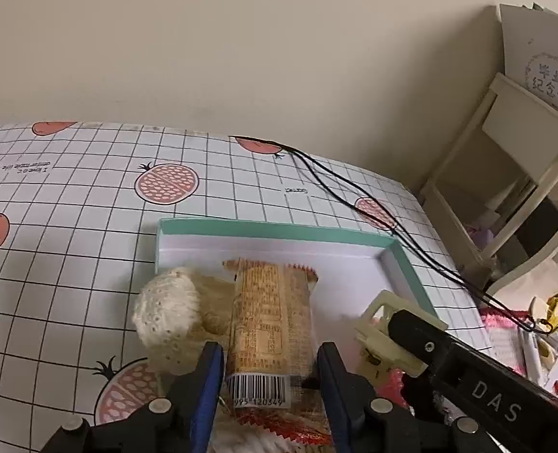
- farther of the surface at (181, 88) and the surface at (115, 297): surface at (181, 88)
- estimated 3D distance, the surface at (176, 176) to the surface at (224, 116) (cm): 15.7
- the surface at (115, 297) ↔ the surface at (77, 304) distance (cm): 2.9
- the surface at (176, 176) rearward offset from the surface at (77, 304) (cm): 13.0
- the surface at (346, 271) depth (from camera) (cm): 27.2
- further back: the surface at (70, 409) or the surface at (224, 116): surface at (224, 116)
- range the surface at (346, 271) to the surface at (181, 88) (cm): 31.9
